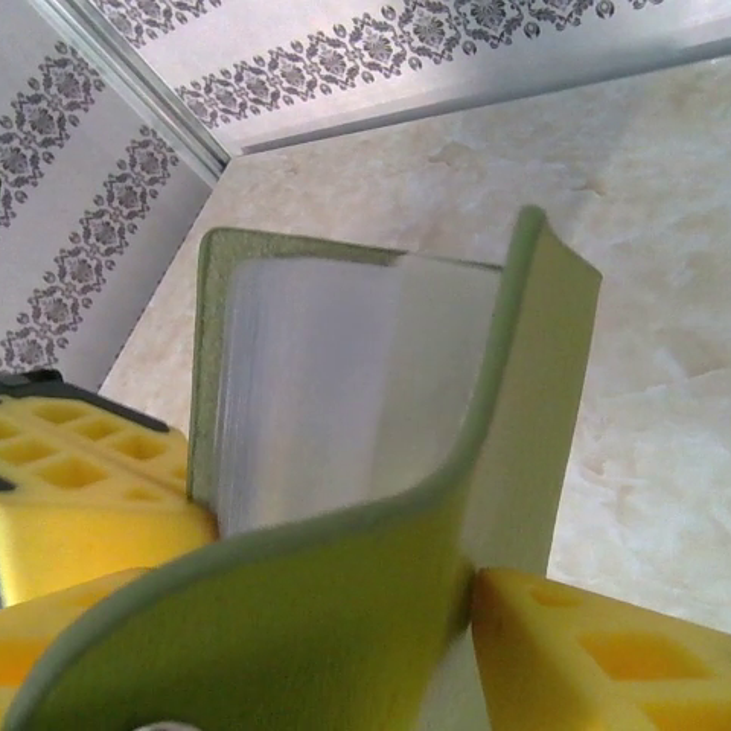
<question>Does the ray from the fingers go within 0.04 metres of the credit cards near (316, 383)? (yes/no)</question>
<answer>yes</answer>
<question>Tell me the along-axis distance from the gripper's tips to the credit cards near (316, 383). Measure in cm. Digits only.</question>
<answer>1.7</answer>
